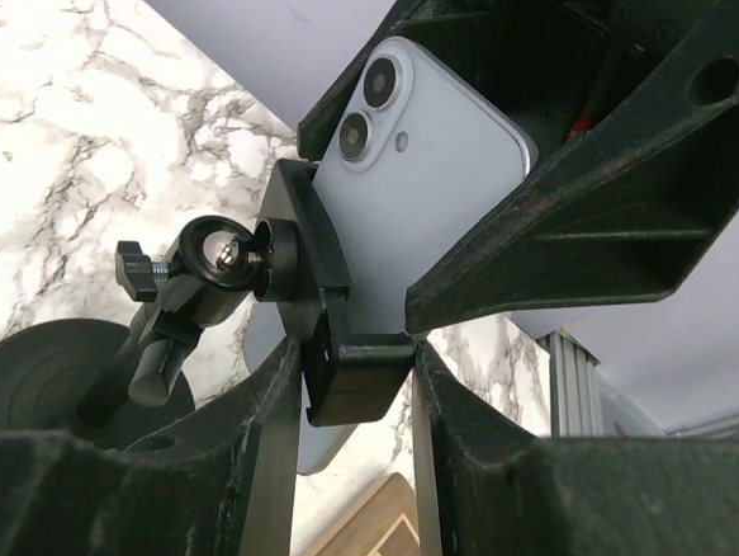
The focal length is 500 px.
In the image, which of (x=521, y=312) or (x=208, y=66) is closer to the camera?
(x=208, y=66)

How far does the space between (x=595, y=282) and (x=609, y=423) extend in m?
0.600

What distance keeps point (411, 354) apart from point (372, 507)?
0.229 metres

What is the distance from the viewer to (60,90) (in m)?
0.350

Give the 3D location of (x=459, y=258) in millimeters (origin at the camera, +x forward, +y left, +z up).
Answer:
(115, -21, 4)

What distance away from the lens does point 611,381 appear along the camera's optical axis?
27.81 inches

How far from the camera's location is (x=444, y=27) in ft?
0.515

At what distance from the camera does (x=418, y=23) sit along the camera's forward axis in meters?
0.152

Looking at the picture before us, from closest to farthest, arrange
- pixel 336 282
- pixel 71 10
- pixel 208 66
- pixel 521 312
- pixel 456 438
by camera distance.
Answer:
pixel 456 438
pixel 336 282
pixel 71 10
pixel 208 66
pixel 521 312

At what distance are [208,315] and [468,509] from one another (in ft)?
0.389

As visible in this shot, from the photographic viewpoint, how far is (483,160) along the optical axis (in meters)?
0.122

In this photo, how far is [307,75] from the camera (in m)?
0.503

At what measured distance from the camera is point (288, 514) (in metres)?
0.115

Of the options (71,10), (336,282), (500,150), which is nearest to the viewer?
(500,150)

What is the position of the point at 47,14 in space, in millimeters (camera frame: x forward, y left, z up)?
(374, 239, 195)

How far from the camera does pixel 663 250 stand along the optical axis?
13.4 cm

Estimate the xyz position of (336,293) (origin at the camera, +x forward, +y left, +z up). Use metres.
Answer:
(0.139, 0.009, -0.004)

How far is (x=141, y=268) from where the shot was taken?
14.1 centimetres

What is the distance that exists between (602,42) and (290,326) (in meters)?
0.126

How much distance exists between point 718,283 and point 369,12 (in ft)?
1.585

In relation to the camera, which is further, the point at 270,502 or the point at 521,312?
the point at 521,312

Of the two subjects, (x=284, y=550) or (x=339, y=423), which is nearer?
(x=284, y=550)

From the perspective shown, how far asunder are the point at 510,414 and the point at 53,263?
1.407 ft
